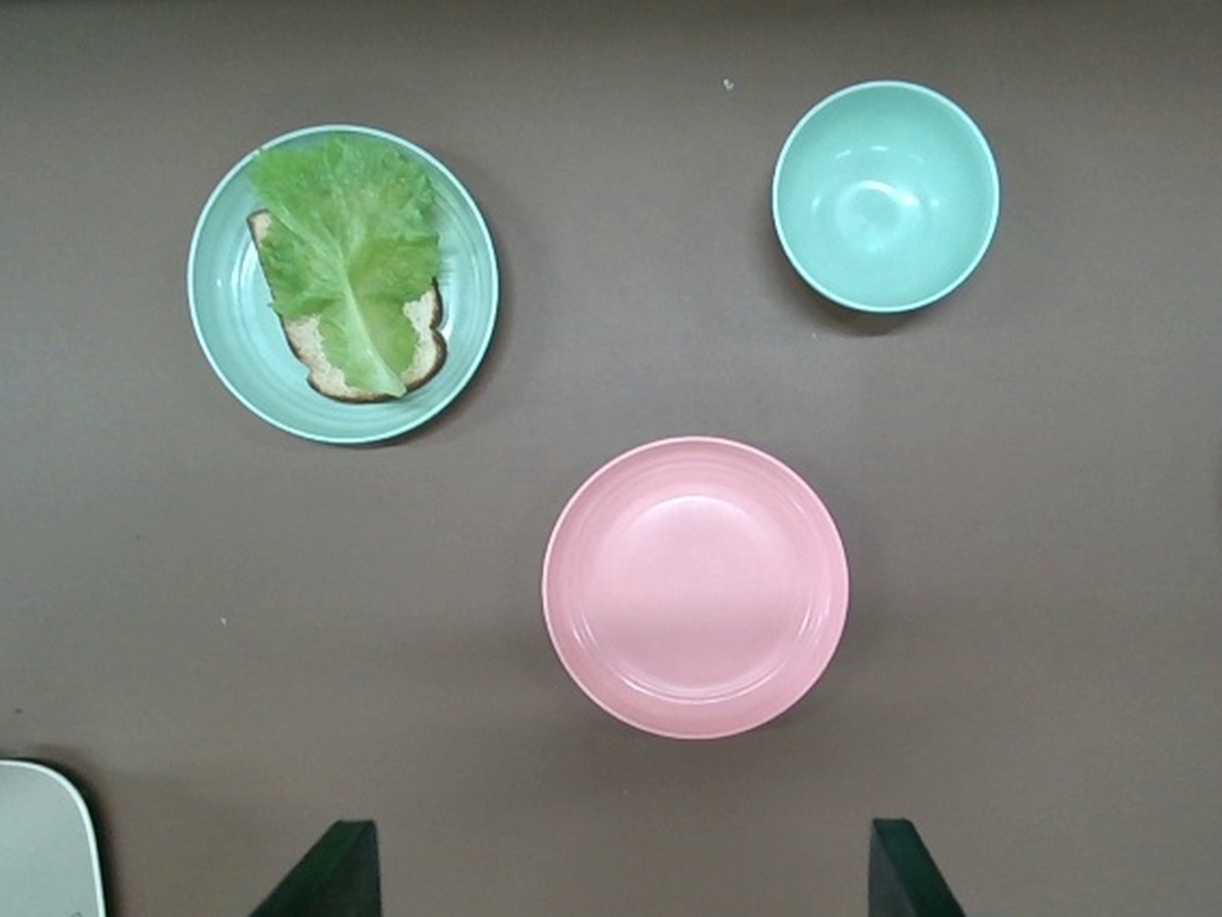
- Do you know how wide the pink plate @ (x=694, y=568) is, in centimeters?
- 19.6 cm
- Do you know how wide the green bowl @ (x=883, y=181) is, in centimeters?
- 13.6 cm
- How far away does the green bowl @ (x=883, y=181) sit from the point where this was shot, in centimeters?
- 52.9 cm
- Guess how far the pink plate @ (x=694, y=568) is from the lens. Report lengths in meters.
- 0.560 m
